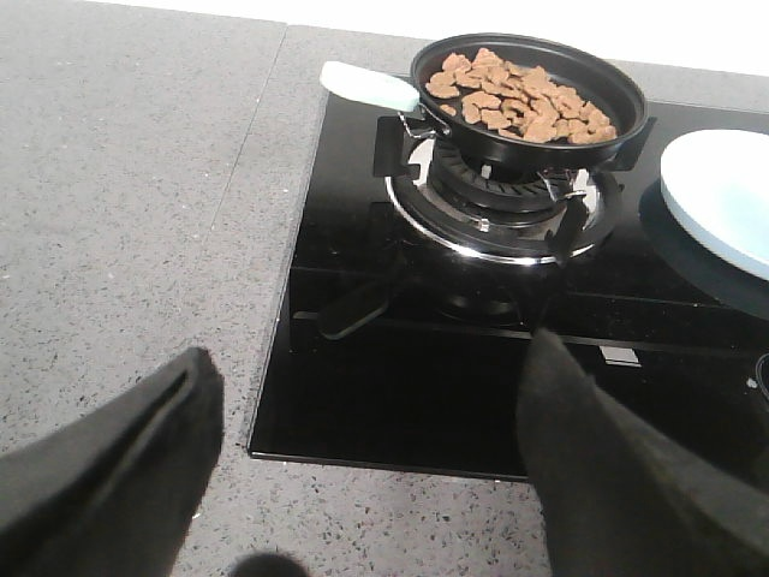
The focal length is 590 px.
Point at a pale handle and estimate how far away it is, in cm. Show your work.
Position in the image: (353, 83)
Edges: (321, 75), (418, 99)
Span in pixels = √((418 - 321)² + (99 - 75)²) = 100 px
True span ≈ 6.1 cm
Depth = focal length × true span / span in pixels = 590 × 6.1 / 100 = 36.0 cm
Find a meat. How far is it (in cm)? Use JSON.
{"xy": [519, 102], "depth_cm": 42.5}
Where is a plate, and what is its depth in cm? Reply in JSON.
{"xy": [714, 183], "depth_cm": 48.8}
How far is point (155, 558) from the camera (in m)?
0.087
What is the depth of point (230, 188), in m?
0.449
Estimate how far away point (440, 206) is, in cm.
43.1
